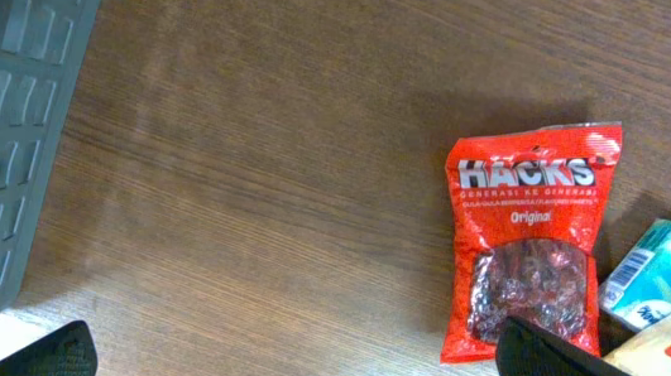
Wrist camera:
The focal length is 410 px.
Where does the green packet sit, left or right, with respect to the gripper? Answer in a sentence. -> From the hand's current position, the green packet is to the right.
How much does the wrist need to advance for the fingertips to be even with the red bag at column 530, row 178, in mm? Answer in a sentence. -> Along the gripper's pointing direction, the red bag lies ahead of the fingertips by 171 mm.
If I wanted my jaws lined up with the red bag, how far would I slide sideways, in mm? Answer in a sentence. -> The off-center distance of the red bag from the gripper centerline is 149 mm to the right.
Tell me how much farther the gripper must advance to line up with the green packet. Measure in mm. Answer in a sentence. -> The remaining forward travel before the fingers are even with the green packet is 151 mm.
